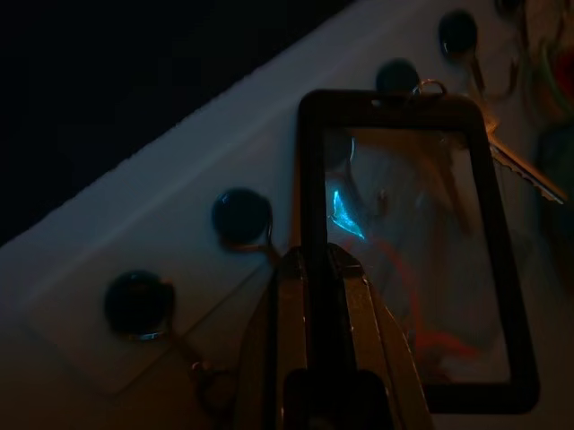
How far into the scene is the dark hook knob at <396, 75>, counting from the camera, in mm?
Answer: 144 millimetres
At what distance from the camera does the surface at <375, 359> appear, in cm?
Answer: 6.8 centimetres
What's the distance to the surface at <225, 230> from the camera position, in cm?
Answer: 12.1 centimetres
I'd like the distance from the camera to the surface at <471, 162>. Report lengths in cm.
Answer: 13.1 centimetres
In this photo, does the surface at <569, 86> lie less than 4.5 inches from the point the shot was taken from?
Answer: nope
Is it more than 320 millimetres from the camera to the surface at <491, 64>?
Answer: nope
